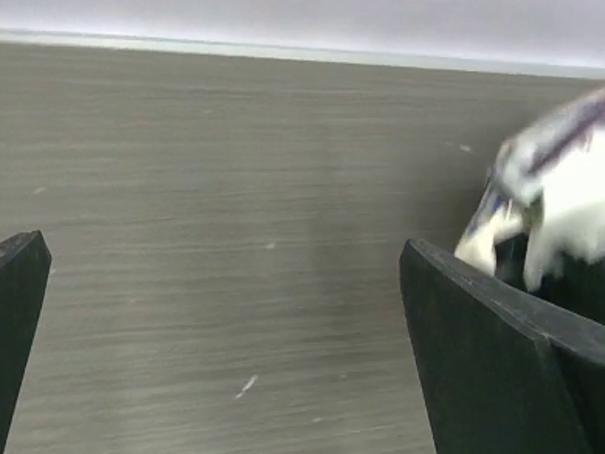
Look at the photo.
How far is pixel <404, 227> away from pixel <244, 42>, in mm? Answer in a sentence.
distance from pixel <404, 227> to pixel <244, 42> is roughly 250 millimeters
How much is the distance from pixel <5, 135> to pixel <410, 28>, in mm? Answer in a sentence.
The straight-line distance between pixel <5, 135> and pixel <410, 28> is 439 millimeters.
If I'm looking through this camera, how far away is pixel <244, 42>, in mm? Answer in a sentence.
The z-distance from the camera to pixel <244, 42> is 624 millimeters.
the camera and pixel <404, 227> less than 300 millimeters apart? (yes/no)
No.
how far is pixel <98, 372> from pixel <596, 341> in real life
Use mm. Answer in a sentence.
The straight-line distance between pixel <596, 341> and pixel <98, 372> is 413 millimeters.
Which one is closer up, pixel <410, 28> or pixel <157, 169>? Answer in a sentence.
Between pixel <410, 28> and pixel <157, 169>, the one closer to the camera is pixel <157, 169>.
